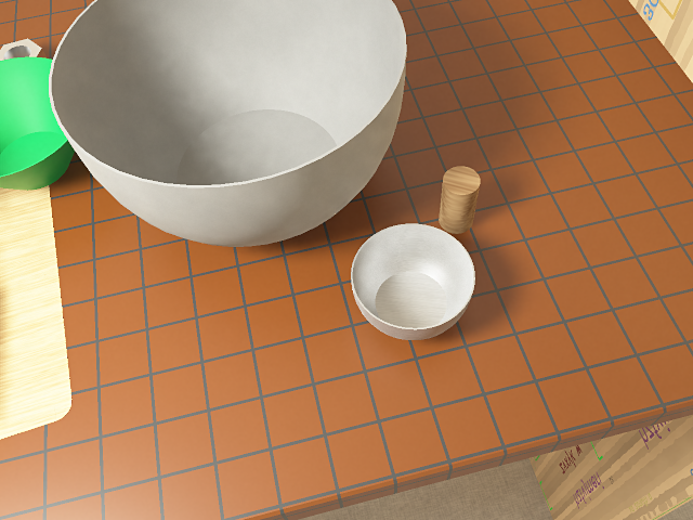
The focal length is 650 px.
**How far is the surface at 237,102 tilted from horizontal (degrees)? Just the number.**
45

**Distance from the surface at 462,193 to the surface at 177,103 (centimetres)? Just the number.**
25

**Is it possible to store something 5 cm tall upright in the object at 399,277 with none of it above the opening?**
nope

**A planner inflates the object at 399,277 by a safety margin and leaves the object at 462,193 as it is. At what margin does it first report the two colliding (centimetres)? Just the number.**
3

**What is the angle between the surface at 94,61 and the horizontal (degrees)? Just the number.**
85

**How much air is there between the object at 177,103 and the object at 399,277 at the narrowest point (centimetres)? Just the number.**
3

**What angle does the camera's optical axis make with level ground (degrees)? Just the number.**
57

